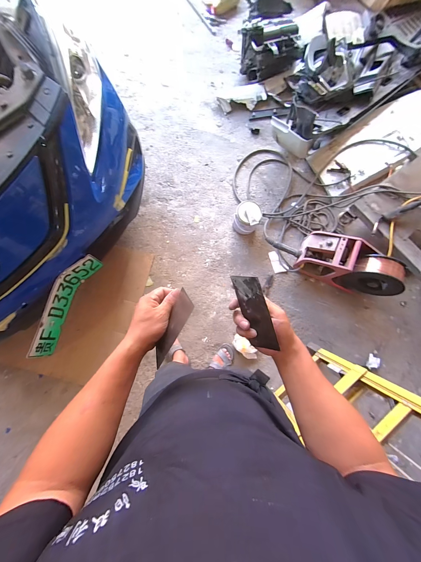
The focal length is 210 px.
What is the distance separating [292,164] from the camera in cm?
159.2

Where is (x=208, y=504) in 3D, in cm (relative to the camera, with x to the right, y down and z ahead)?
(-0.1, 18.7, 17.8)

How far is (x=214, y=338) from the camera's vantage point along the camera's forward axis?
1.298 meters

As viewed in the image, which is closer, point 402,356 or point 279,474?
point 279,474

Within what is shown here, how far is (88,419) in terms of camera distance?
0.299 metres

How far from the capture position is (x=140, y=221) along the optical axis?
1.467m

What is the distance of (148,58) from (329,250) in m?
2.238

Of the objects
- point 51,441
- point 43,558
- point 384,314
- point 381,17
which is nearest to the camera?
point 43,558

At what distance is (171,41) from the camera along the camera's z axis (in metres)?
1.917

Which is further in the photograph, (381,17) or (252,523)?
(381,17)

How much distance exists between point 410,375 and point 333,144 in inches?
64.66

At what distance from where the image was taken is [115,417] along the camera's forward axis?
328 mm

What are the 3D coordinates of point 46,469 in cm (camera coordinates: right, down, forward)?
(-20.3, 23.3, 26.4)

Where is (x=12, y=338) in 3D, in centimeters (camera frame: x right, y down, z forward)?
(-111.3, 32.0, 119.5)

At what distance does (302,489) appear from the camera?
0.194m

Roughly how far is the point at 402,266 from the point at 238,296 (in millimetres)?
1133

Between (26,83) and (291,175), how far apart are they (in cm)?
145.9

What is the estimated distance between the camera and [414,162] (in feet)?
4.780

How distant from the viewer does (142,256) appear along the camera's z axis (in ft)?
4.659

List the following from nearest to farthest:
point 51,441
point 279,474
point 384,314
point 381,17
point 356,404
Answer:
point 279,474, point 51,441, point 356,404, point 384,314, point 381,17

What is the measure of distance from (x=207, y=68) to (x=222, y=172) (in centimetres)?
107.0

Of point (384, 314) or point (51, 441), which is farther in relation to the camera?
point (384, 314)

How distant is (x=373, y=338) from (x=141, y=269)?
1.560 m
